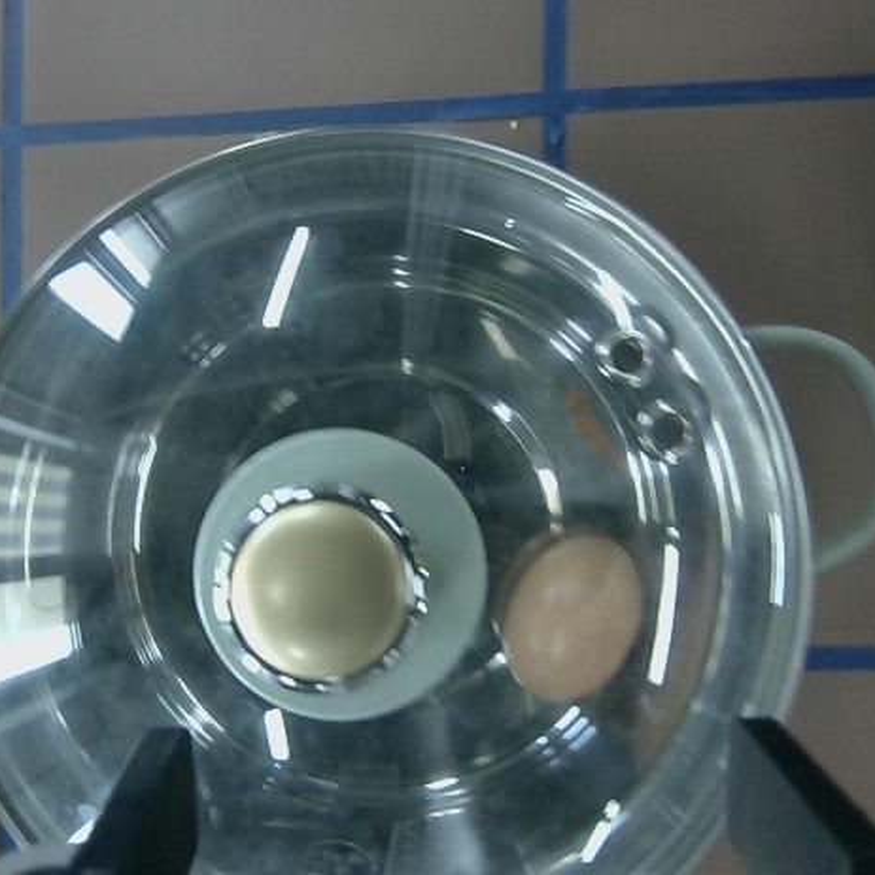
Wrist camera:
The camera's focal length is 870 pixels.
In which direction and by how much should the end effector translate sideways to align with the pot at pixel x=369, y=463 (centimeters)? 1.7 to the left
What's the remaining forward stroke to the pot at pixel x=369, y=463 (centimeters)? 5.7
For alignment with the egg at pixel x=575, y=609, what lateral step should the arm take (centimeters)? 5.0 to the right
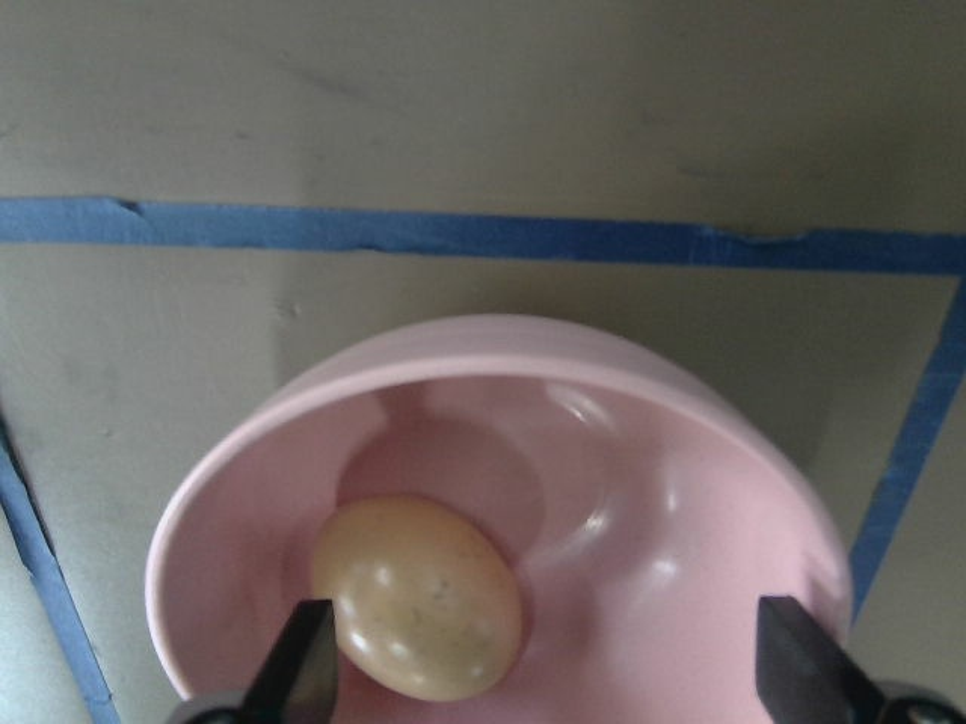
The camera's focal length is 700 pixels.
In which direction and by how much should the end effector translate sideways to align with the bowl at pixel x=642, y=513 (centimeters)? 2.6 to the right
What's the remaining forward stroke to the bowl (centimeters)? 1.4
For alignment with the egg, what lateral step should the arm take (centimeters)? 2.7 to the left
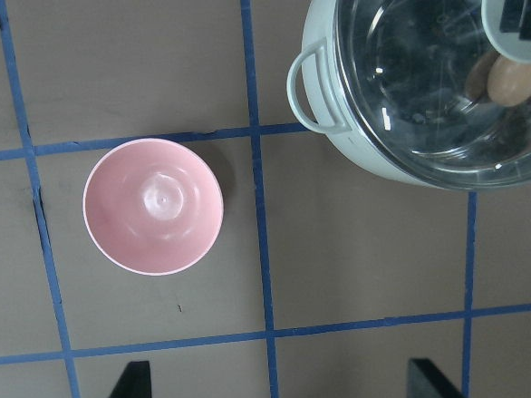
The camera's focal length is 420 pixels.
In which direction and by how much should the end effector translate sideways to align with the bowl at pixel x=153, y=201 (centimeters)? 10.9 to the left
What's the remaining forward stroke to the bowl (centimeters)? 29.5
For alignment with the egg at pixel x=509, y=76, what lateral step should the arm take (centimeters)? 22.7 to the right
